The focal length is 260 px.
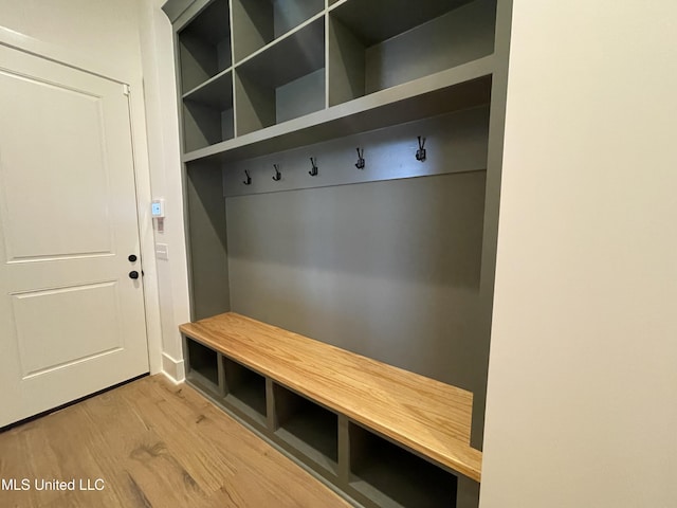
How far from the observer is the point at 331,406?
1138 mm

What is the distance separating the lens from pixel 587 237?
60cm

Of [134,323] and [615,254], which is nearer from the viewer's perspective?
[615,254]

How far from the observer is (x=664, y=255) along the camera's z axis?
1.75 ft

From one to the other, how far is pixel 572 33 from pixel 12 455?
2.88m

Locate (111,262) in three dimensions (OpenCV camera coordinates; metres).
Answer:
(-1.67, 0.07, 1.95)

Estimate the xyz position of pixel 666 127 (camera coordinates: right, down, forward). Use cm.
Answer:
(64, -25, 51)

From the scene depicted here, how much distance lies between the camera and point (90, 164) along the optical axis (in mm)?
1817

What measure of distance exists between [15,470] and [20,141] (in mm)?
1791

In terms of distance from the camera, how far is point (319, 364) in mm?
1460

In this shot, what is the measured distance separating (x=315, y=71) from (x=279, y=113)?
354 millimetres

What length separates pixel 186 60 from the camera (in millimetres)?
1916

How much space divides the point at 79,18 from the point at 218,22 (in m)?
0.94

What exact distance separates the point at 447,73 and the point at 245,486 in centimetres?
189

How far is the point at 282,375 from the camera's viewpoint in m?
1.34

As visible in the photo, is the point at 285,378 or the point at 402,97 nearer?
the point at 402,97

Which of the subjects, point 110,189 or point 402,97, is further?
point 110,189

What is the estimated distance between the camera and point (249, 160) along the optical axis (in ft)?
6.54

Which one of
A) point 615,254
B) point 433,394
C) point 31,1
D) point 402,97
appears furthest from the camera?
point 31,1

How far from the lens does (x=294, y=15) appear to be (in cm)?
156

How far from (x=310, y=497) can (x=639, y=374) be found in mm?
1293

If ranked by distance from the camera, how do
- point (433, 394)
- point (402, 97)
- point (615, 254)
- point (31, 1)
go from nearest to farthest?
point (615, 254) < point (402, 97) < point (433, 394) < point (31, 1)

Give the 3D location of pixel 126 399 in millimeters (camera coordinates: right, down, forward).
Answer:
(-1510, 1035, 1883)
